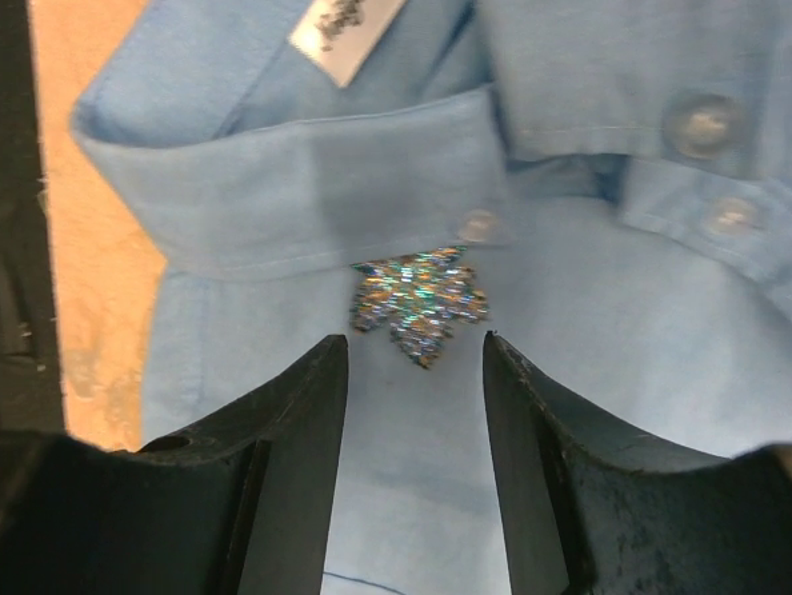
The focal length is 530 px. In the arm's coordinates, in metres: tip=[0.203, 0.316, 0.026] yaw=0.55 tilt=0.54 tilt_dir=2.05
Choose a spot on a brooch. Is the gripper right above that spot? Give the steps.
Brooch: pixel (422, 291)
Going straight down, the gripper lands at: (413, 337)
Error right in the image ≈ 0.002 m
Error up in the image ≈ 0.015 m
Image right, in the arm's axes = (cos(yaw), sin(yaw)) = (cos(0.55), sin(0.55)) = (0.853, 0.523)
Image up, in the arm's axes = (-sin(yaw), cos(yaw)) = (-0.523, 0.853)
Move = error right × image right + error up × image up = 0.002 × (0.853, 0.523) + 0.015 × (-0.523, 0.853) = (-0.006, 0.014) m
Goal = tip + move = (0.203, 0.316) + (-0.006, 0.014) = (0.197, 0.330) m
Length of the move = √((-0.006)² + 0.014²) = 0.015 m
Lined up (within 0.02 m)? 0.015 < 0.02, so yes
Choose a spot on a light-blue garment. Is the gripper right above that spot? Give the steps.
Light-blue garment: pixel (512, 98)
Going straight down, the gripper lands at: (413, 337)
Error right in the image ≈ 0.016 m
Error up in the image ≈ 0.066 m
Image right, in the arm's axes = (cos(yaw), sin(yaw)) = (cos(0.55), sin(0.55)) = (0.853, 0.523)
Image up, in the arm's axes = (-sin(yaw), cos(yaw)) = (-0.523, 0.853)
Move = error right × image right + error up × image up = 0.016 × (0.853, 0.523) + 0.066 × (-0.523, 0.853) = (-0.021, 0.065) m
Goal = tip + move = (0.203, 0.316) + (-0.021, 0.065) = (0.182, 0.381) m
Length of the move = √((-0.021)² + 0.065²) = 0.068 m
Lined up (within 0.02 m)? 0.068 ≥ 0.02, so no
